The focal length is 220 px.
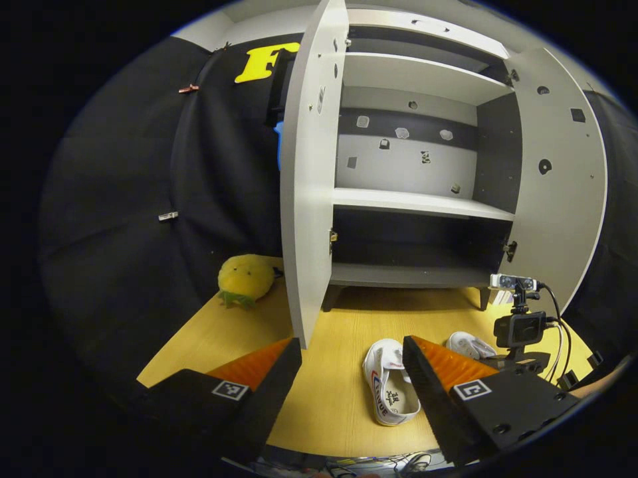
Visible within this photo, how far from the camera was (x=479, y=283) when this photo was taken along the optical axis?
417 millimetres

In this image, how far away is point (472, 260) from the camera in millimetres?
537

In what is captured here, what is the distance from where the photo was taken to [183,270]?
0.841 m

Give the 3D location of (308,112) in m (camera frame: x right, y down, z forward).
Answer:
(-0.017, -0.150, 0.186)

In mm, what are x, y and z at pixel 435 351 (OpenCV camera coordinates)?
(71, 83, 102)

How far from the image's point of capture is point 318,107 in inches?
8.44

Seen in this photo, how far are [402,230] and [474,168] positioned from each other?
0.380 m

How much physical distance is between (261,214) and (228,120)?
505mm

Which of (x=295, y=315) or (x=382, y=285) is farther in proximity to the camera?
(x=382, y=285)

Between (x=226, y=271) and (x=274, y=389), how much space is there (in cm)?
53.1

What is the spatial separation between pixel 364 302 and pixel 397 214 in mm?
347

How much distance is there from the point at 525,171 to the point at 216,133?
3.596 ft

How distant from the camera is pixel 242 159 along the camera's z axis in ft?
2.543

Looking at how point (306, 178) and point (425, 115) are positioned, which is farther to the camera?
point (425, 115)

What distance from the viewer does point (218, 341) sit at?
1.337 ft

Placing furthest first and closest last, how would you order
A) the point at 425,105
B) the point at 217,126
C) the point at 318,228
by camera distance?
the point at 217,126, the point at 425,105, the point at 318,228

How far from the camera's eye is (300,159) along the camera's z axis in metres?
0.196

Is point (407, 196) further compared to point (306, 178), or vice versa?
point (407, 196)

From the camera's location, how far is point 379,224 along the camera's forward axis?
0.698 metres

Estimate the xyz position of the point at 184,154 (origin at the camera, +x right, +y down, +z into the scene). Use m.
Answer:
(-0.625, -0.424, 0.742)

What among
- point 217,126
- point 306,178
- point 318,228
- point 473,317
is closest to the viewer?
point 306,178

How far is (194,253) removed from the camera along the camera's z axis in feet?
2.898

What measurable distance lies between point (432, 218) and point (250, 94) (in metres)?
0.941
